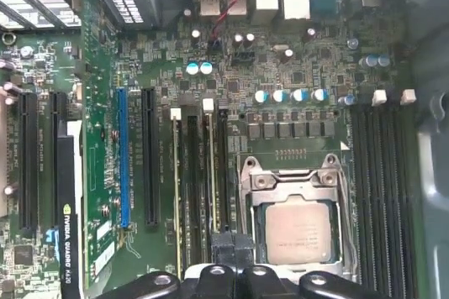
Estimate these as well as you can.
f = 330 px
Query: The square processor socket width?
Result: The true width of the square processor socket is 0.043 m.
